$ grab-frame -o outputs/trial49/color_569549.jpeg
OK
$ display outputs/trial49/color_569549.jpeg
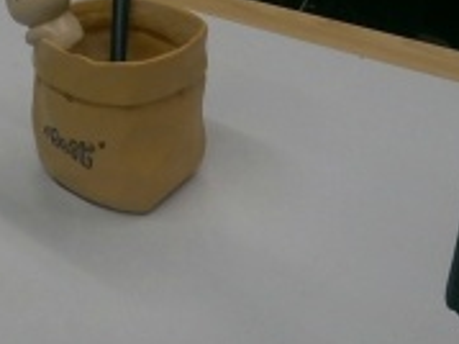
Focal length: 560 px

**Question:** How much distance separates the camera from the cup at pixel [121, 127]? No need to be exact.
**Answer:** 23 cm

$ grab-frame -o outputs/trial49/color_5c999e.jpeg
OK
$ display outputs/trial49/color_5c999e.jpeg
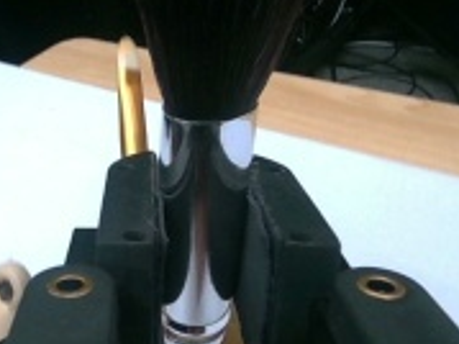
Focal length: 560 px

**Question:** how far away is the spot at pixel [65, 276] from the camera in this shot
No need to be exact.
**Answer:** 7 cm

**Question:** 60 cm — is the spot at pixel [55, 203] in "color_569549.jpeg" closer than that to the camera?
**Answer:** yes

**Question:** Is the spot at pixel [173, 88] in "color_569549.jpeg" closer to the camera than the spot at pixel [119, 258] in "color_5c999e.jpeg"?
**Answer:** no

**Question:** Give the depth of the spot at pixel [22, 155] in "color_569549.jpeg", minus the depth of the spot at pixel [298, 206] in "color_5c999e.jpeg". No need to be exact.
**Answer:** 20 cm

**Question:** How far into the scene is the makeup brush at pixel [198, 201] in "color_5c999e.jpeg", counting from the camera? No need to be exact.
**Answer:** 9 cm

